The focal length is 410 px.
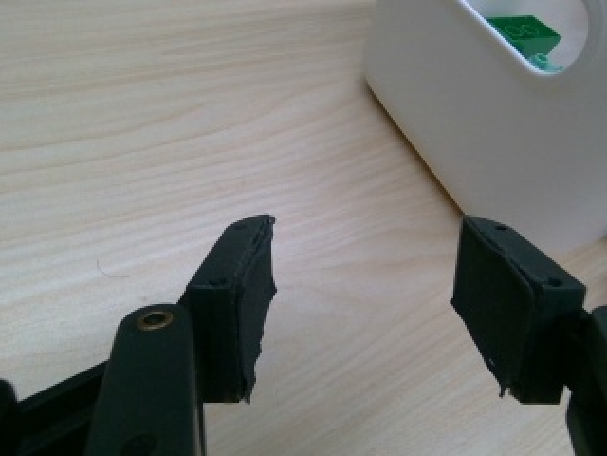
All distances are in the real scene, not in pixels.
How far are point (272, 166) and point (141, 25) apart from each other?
0.439 feet

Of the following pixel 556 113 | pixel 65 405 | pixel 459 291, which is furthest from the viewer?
pixel 556 113

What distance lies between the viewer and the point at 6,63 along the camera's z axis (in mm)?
226

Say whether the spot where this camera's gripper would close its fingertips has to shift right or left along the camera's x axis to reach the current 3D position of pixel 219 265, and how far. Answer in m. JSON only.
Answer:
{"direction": "left", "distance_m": 0.033}

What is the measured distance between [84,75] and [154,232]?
4.34 inches

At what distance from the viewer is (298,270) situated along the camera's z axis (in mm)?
184

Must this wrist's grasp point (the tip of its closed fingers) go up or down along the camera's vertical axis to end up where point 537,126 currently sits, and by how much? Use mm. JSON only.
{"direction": "up", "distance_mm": 45}

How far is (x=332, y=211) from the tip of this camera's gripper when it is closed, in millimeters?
93

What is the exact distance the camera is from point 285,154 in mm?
220

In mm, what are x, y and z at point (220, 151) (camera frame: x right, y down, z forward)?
(-42, -39, 215)

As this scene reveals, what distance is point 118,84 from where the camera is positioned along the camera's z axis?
230mm

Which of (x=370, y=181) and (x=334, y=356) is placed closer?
(x=334, y=356)

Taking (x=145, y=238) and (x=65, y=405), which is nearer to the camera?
(x=65, y=405)

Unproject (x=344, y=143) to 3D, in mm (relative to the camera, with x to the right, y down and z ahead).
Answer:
(23, -47, 230)

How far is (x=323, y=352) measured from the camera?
0.166m

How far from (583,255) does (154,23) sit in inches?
11.31

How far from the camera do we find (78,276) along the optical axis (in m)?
0.169

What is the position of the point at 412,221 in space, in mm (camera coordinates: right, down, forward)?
(56, -3, 208)

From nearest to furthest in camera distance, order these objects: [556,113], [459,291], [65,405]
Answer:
[65,405] < [459,291] < [556,113]

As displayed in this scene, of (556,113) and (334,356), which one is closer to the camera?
(556,113)

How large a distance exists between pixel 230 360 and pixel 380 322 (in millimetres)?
111

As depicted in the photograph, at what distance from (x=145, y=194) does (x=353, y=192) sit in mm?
100

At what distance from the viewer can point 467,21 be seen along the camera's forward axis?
160 millimetres

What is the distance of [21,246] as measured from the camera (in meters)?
0.173

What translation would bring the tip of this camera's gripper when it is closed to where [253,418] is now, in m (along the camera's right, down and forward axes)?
(-0.035, 0.061, 0.036)

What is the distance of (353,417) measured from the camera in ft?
0.504
